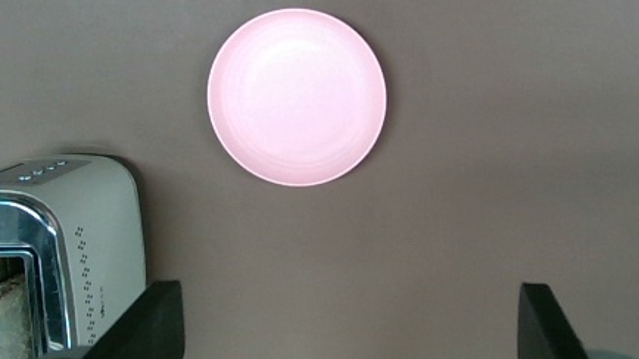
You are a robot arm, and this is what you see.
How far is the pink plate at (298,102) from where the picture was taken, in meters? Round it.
0.66 meters
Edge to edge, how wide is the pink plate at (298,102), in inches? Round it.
8 inches
